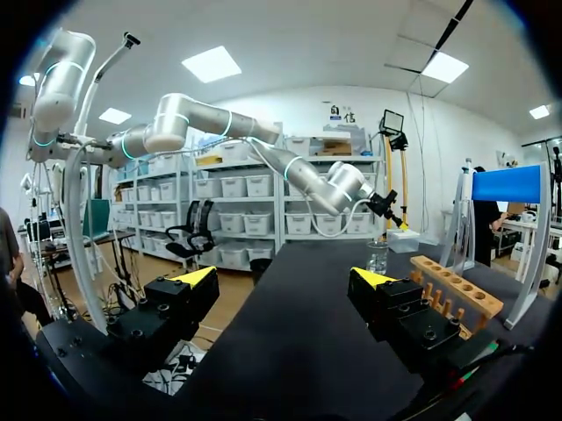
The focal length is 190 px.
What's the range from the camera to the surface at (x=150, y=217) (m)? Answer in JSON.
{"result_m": 2.4}
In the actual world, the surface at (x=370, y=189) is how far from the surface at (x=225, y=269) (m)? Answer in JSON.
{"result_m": 2.2}
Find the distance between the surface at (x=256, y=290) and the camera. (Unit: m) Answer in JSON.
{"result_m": 0.4}
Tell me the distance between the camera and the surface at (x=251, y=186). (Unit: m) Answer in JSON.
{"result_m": 2.1}
